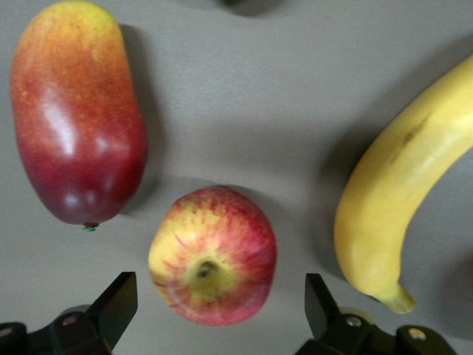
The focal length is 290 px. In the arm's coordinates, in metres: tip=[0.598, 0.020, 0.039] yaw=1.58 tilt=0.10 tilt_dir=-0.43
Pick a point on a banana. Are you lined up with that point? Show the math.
Banana: pixel (429, 136)
Going straight down, the gripper lands at: (220, 289)
Gap right in the image: about 0.112 m
Gap up in the image: about 0.084 m
Image right, in the arm's axes = (cos(yaw), sin(yaw)) = (cos(1.58), sin(1.58)) = (-0.009, 1.000)
Image up, in the arm's axes = (-sin(yaw), cos(yaw)) = (-1.000, -0.009)
Move = gap right * image right + gap up * image up = 0.112 * (-0.009, 1.000) + 0.084 * (-1.000, -0.009) = (-0.085, 0.111) m
Goal = tip + move = (0.598, 0.020) + (-0.085, 0.111) = (0.513, 0.131) m
Length of the move = sqrt((-0.085)^2 + 0.111^2) = 0.140 m
Lined up (within 0.02 m)? 0.140 >= 0.02, so no
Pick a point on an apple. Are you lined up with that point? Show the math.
Apple: pixel (212, 258)
Going straight down, the gripper lands at: (220, 289)
Gap right in the image: about -0.001 m
Gap up in the image: about 0.027 m
Image right, in the arm's axes = (cos(yaw), sin(yaw)) = (cos(1.58), sin(1.58)) = (-0.009, 1.000)
Image up, in the arm's axes = (-sin(yaw), cos(yaw)) = (-1.000, -0.009)
Move = gap right * image right + gap up * image up = -0.001 * (-0.009, 1.000) + 0.027 * (-1.000, -0.009) = (-0.027, -0.001) m
Goal = tip + move = (0.598, 0.020) + (-0.027, -0.001) = (0.571, 0.019) m
Length of the move = sqrt((-0.027)^2 + (-0.001)^2) = 0.027 m
Lined up (within 0.02 m)? 0.027 >= 0.02, so no
